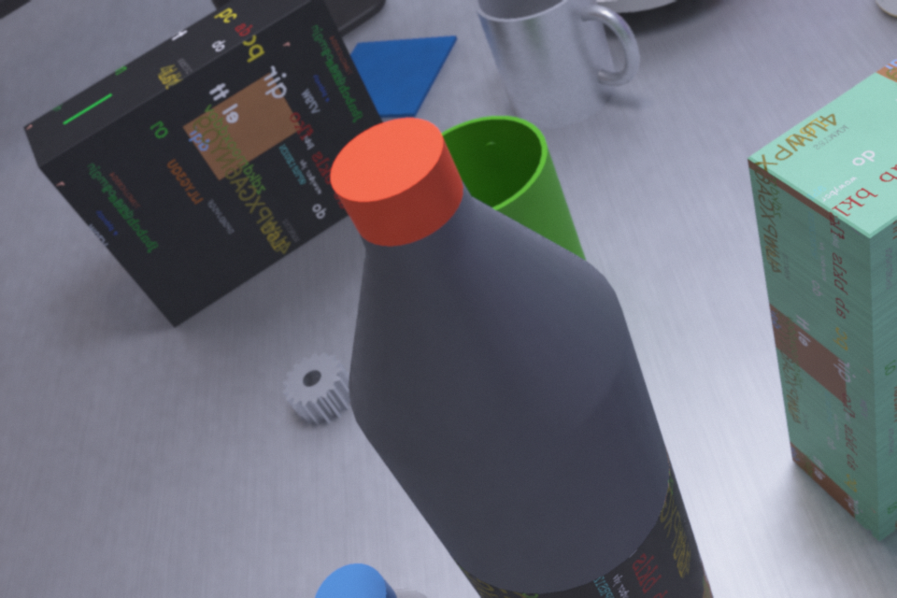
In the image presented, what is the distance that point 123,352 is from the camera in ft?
2.373

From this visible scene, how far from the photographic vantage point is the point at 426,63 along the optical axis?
83.6cm

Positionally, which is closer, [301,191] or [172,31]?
[301,191]

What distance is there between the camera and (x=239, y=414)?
25.26 inches

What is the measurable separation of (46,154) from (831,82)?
521 mm

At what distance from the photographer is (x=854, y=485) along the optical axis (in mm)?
436

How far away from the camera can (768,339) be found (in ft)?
1.779

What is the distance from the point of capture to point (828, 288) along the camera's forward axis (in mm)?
348

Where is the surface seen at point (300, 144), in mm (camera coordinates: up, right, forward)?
(110, -105, 686)

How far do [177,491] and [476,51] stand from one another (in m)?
0.442

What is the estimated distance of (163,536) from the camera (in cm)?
59.5

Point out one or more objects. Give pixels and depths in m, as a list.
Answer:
- mug (556, 57): 0.680 m
- tile (401, 71): 0.841 m

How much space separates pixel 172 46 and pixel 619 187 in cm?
31.8

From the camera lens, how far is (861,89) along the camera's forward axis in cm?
34.8

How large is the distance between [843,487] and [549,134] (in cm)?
36.3

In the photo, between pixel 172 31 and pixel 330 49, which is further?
pixel 172 31

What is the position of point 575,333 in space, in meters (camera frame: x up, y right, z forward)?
(-0.009, 0.035, 0.266)

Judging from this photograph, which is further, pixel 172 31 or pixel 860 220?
pixel 172 31
